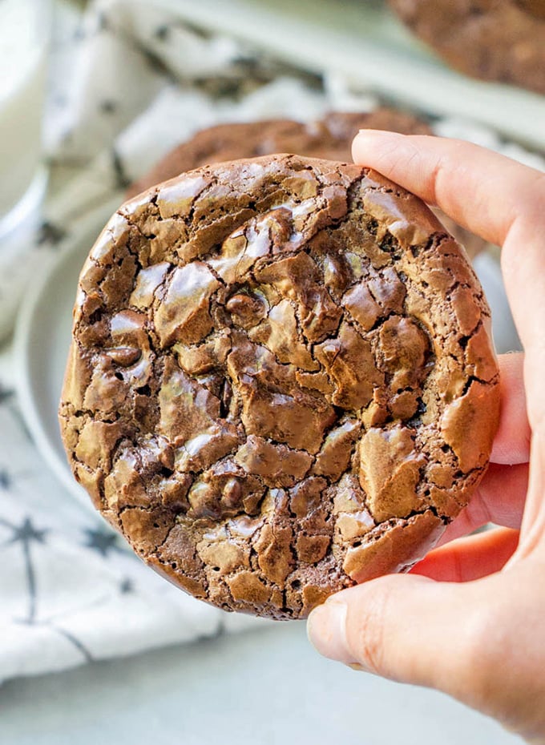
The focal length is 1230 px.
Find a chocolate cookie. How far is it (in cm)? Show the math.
Position in the image: (277, 380)
Opposite edges: (277, 155), (277, 617)
Size in pixels = 617 - 155 = 462 px
Actual size ~ 8.8 cm
Depth = focal length * actual size / size in pixels = 1230 * 8.8 / 462 = 23.4 cm
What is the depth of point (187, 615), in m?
0.31
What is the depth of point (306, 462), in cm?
23.5
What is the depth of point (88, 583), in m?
0.32
